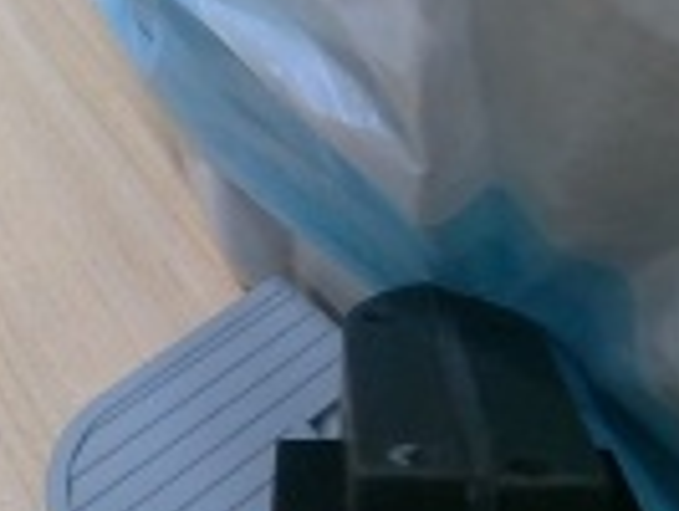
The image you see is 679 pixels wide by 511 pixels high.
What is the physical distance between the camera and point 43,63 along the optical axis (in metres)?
0.16

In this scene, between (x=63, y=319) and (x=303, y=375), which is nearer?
(x=303, y=375)

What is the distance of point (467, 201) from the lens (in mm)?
83

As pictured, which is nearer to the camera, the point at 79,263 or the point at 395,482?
the point at 395,482

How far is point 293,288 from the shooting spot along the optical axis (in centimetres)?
11.6

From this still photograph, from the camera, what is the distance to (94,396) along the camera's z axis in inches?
4.93

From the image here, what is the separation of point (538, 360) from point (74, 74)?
0.304ft

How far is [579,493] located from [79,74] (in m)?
0.11

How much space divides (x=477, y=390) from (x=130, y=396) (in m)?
0.05

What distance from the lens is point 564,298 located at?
8.6cm

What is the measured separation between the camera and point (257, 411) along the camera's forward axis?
0.11 metres

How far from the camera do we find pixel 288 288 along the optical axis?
116 mm

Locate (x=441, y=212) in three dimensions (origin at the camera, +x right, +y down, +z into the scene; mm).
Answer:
(8, -3, 86)

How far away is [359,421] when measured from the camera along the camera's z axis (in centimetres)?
8.1

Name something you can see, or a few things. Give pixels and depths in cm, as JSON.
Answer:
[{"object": "grey ribbed pedal", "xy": [171, 457], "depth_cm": 11.7}]

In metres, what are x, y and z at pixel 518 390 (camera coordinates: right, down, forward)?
(0.013, 0.010, 0.083)

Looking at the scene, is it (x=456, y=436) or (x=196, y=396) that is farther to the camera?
(x=196, y=396)

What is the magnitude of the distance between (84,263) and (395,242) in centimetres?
5.6
